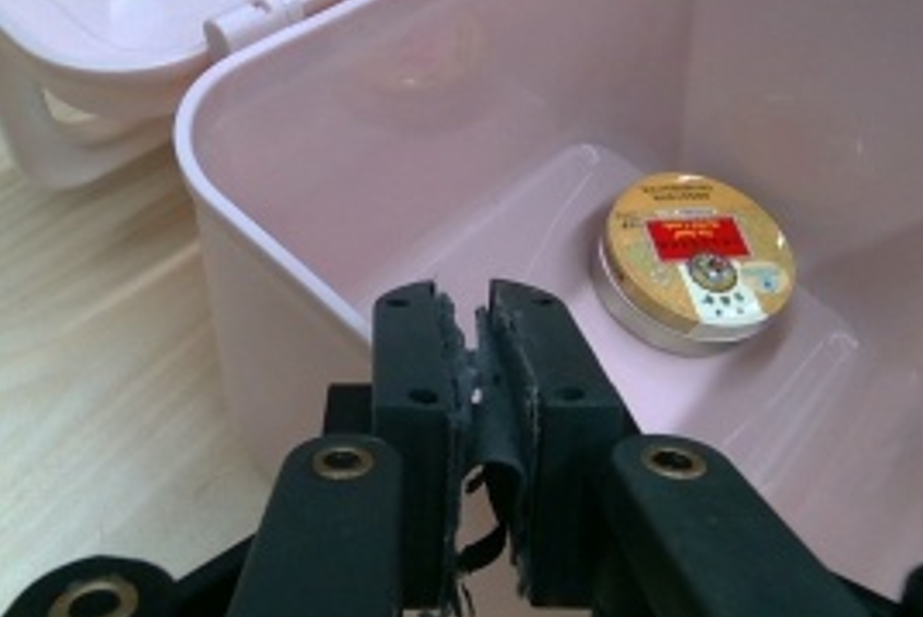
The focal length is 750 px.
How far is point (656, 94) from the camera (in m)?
0.295
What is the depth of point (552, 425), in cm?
7.9
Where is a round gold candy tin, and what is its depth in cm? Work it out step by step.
Location: (690, 263)
Edge pixels: (605, 237), (788, 298)
Span in pixels = √((788 − 605)² + (298 − 237)²) = 193 px
Actual span ≈ 6.8 cm
Depth = focal length × actual span ÷ span in pixels = 750 × 6.8 ÷ 193 = 26.4 cm
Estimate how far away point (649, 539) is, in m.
0.064
